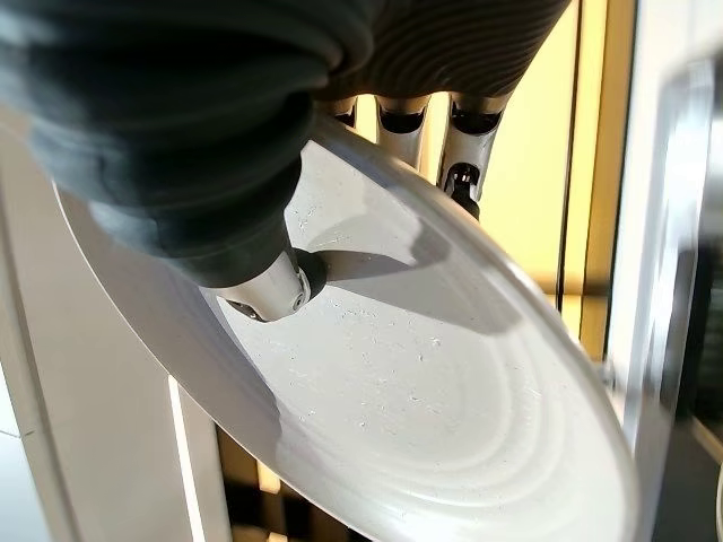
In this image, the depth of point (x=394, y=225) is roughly 3.8 in.
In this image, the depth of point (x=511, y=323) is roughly 3.6 in.
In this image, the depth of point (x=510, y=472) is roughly 5.0 in.
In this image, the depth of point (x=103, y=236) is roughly 6.3 in.
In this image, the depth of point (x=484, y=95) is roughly 3.3 in.
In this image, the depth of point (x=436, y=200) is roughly 2.7 in.
